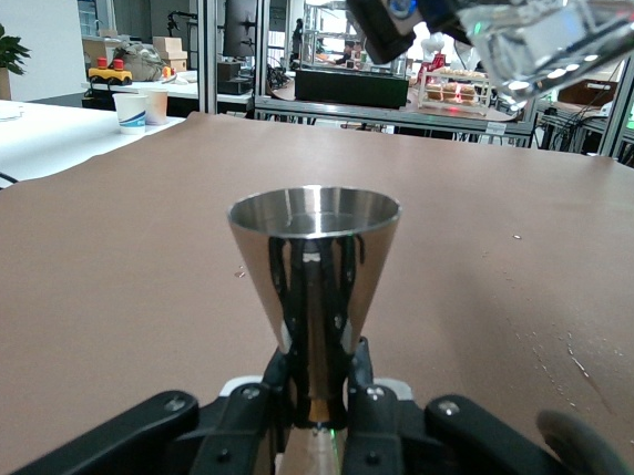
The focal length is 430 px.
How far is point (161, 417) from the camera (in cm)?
10.5
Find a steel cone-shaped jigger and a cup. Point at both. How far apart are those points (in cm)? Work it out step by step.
Steel cone-shaped jigger: pixel (314, 241), depth ≈ 10.4 cm
Cup: pixel (131, 106), depth ≈ 96.3 cm
Difference in the image plane ≈ 54.5 cm
Depth difference = 96.3 − 10.4 = 85.9 cm
Total distance = √(difference in the image plane² + depth difference²) = √(54.5² + 85.9²) = 101.7 cm
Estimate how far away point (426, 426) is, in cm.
11.0
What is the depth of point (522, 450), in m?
0.094
